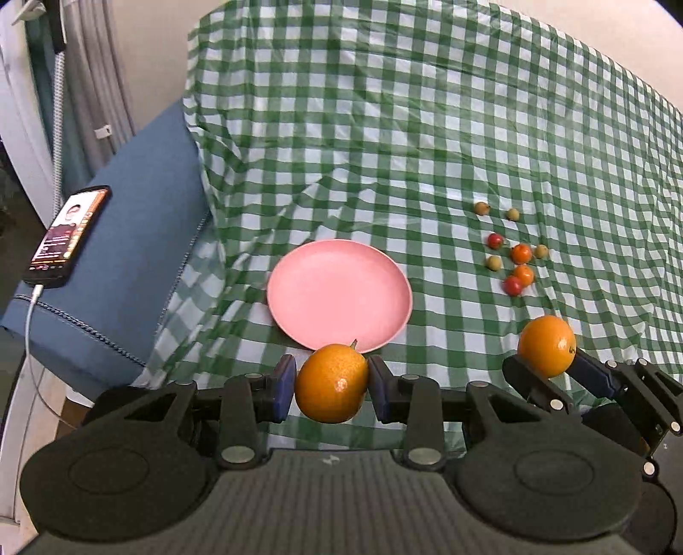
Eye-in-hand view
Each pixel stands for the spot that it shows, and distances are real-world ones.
(1) Can you measure the spot at [269, 75] to the spot at [275, 291]? Roughly is fine. Don't use digits.
Solution: Four hundred seventy-one millimetres
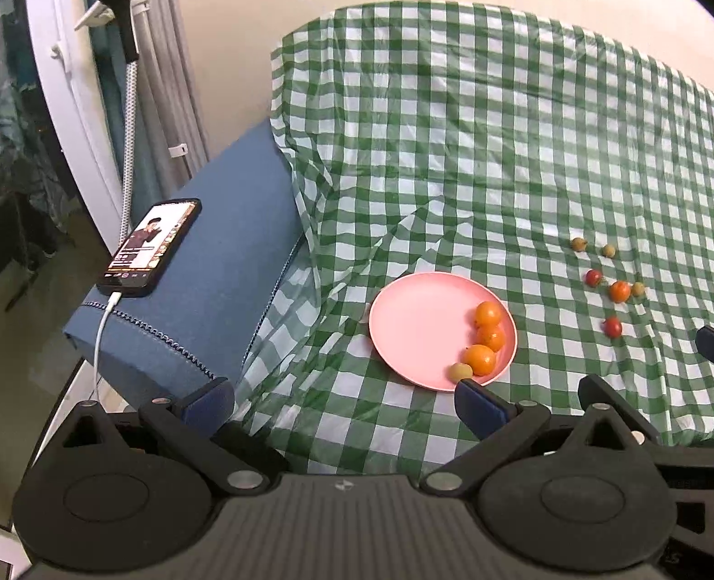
(2) Can you measure the spot at [480, 328] to the spot at [271, 526]? Roughly is fine. Don't use digits.
Solution: Four hundred twelve millimetres
